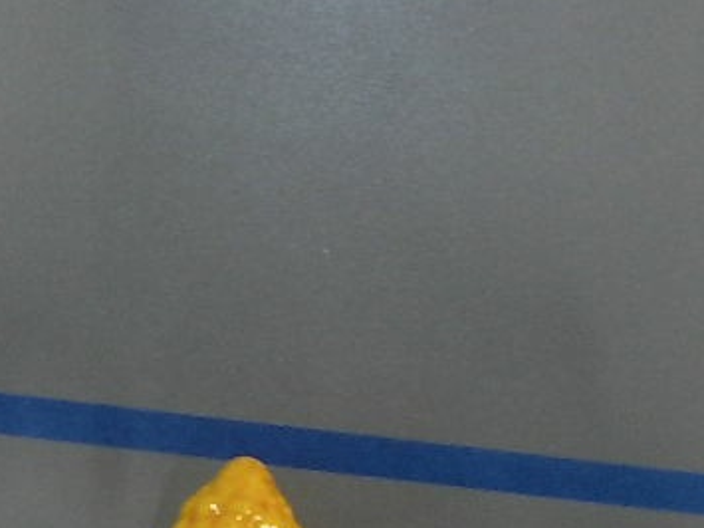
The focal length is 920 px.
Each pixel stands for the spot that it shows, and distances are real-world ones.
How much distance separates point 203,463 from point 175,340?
1.21 inches

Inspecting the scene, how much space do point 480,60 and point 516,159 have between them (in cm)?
2.9

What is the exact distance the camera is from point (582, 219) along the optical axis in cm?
24.6

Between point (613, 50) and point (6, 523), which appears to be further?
point (613, 50)

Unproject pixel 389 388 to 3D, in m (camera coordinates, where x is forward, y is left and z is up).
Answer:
(0.234, -0.009, -0.031)

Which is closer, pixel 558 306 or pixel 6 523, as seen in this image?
pixel 6 523

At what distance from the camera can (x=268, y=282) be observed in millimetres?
234

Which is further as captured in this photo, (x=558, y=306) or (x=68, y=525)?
(x=558, y=306)

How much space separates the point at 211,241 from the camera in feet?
0.766

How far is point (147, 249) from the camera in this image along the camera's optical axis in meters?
0.231

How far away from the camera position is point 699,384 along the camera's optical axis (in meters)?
0.243

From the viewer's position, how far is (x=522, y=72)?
25.0 cm

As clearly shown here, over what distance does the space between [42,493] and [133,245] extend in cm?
6.4

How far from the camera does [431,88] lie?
24.6cm

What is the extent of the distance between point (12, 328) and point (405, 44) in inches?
5.00

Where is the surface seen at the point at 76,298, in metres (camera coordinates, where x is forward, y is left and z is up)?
(0.227, 0.070, -0.009)

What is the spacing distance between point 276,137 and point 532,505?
113mm

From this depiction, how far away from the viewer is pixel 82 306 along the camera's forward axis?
22.7 centimetres

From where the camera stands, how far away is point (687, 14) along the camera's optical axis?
0.257 metres

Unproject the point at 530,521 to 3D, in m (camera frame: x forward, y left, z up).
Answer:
(0.233, -0.044, -0.063)

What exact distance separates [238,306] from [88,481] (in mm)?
56
